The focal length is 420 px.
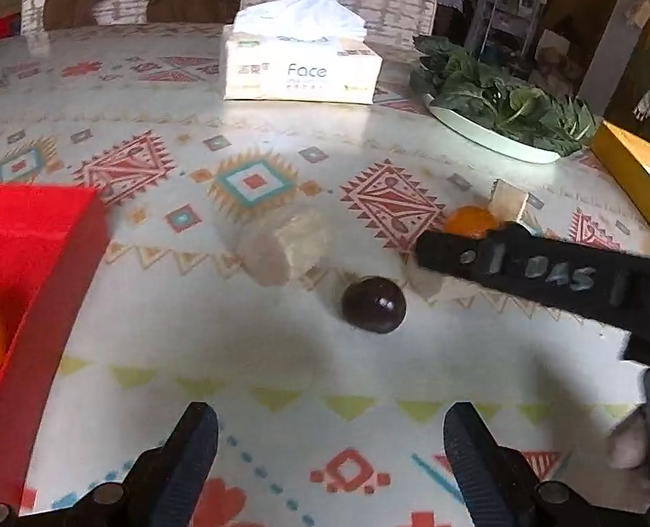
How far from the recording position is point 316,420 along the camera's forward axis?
0.520 feet

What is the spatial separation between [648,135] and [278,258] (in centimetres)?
200.4

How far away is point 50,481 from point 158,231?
0.467 ft

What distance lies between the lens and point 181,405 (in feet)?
0.499

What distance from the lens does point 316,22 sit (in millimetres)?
349

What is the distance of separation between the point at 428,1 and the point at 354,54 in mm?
608

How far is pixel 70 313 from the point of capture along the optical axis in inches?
6.46

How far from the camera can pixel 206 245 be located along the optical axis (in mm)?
217

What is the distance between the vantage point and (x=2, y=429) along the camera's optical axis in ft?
0.338

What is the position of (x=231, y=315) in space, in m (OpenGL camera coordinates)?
(-0.043, -0.023, -0.188)

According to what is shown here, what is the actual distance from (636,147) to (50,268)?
663mm

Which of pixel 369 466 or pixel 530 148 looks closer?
pixel 369 466

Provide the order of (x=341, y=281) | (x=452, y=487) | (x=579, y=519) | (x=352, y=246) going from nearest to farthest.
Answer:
(x=579, y=519)
(x=452, y=487)
(x=341, y=281)
(x=352, y=246)

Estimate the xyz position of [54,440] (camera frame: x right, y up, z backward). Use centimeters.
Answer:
(-10.8, -6.7, -12.8)

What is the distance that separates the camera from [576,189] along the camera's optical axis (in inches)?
14.22

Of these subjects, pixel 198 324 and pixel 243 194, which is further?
pixel 243 194

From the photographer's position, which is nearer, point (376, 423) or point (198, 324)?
point (376, 423)

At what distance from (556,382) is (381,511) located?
0.392 ft

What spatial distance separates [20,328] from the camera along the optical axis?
0.121 meters

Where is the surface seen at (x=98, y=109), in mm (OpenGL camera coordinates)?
(-201, 141, -315)

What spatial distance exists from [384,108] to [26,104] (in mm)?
363

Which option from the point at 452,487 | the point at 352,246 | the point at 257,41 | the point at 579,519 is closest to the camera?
the point at 579,519

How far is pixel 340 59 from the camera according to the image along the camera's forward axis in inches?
13.38
